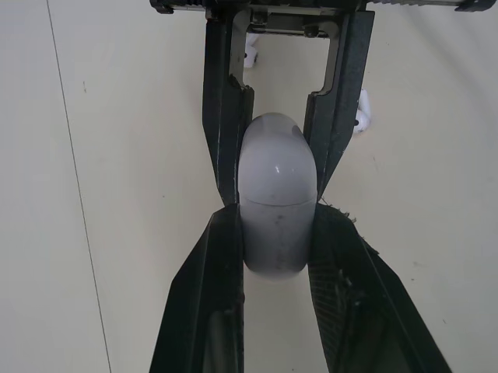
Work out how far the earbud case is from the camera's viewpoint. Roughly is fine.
76 mm, roughly.
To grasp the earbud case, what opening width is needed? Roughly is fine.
Roughly 21 mm.
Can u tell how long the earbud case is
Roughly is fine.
close to 47 mm
